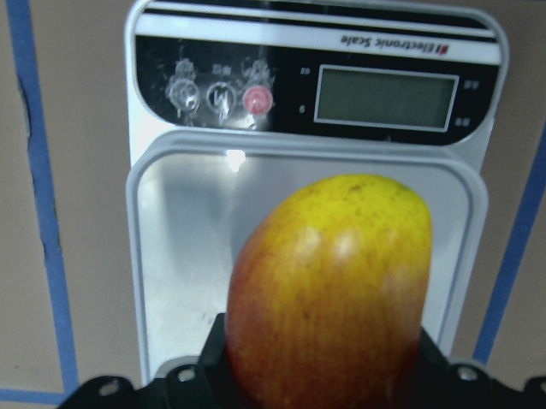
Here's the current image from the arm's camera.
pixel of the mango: <333, 290>
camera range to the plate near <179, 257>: 166 millimetres
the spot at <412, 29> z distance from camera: 146 millimetres
